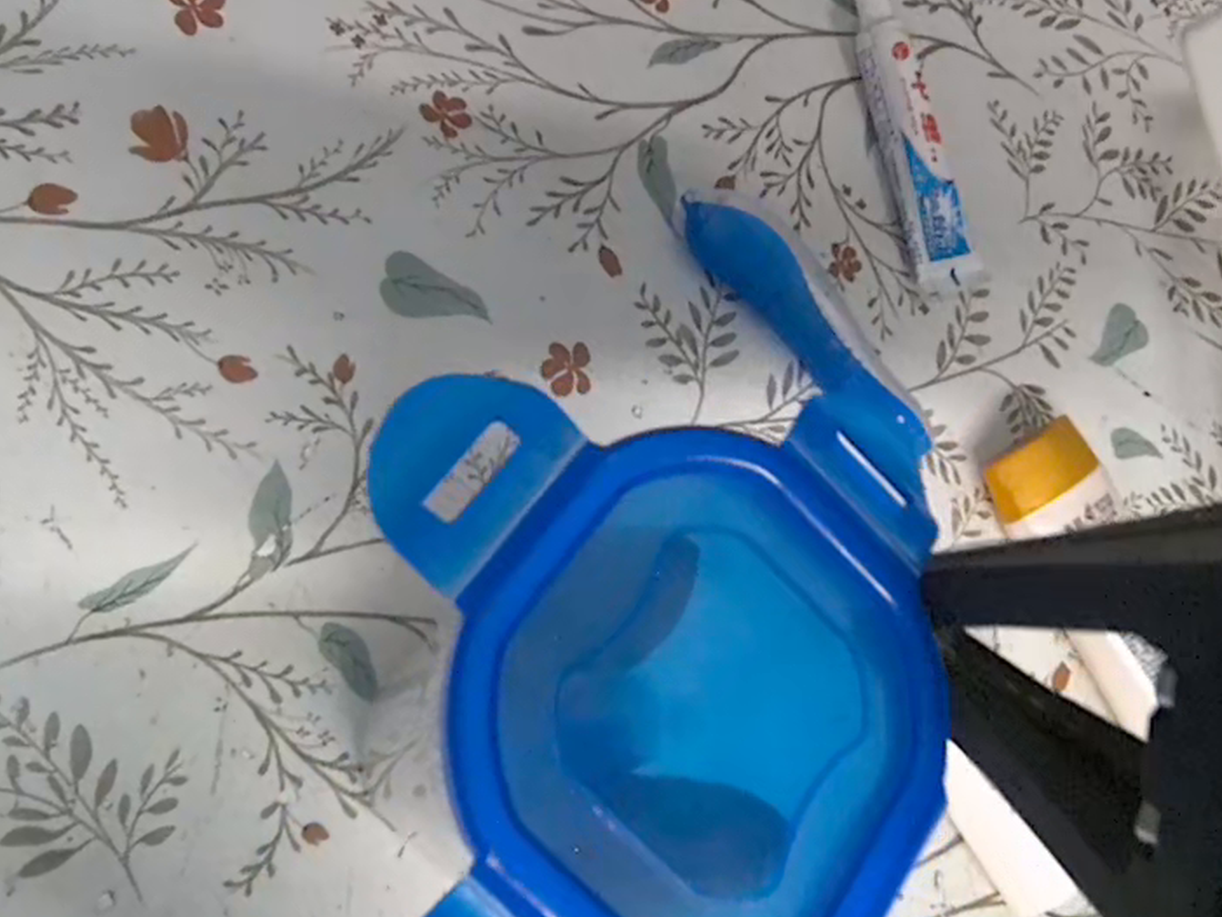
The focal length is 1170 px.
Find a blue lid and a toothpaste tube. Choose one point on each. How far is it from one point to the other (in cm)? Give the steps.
Blue lid: at (699, 692), depth ≈ 18.5 cm
Toothpaste tube: at (896, 96), depth ≈ 39.9 cm
Offset in the image plane ≈ 16.3 cm
Depth offset = 39.9 - 18.5 = 21.4 cm
Total distance = √(offset in the image plane² + depth offset²) = √(16.3² + 21.4²) = 26.9 cm
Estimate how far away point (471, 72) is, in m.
0.357
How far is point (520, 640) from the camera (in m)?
0.177
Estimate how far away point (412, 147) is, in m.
0.344
